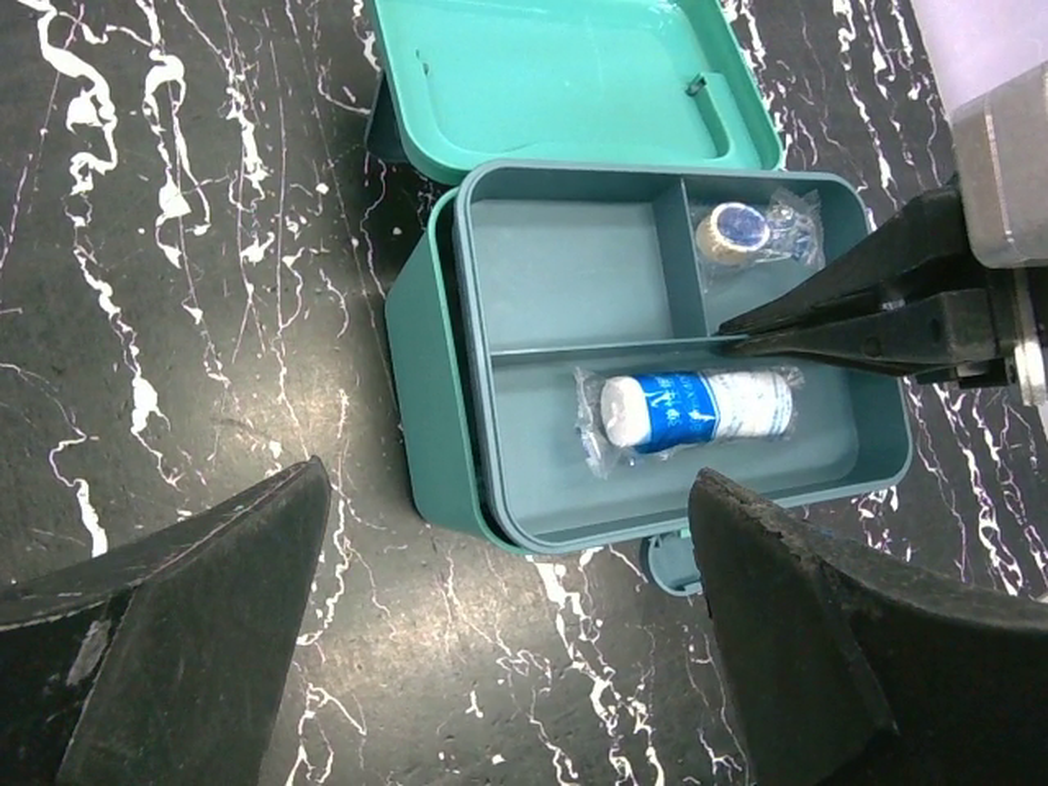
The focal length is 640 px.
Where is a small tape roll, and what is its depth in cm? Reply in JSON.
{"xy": [732, 233], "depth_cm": 29.7}
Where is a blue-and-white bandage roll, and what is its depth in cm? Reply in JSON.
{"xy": [652, 413], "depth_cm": 25.7}
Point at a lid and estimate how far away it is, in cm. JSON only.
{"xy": [624, 82], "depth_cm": 36.7}
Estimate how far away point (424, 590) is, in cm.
36.4
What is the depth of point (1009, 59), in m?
0.597
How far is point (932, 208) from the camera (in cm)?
19.5
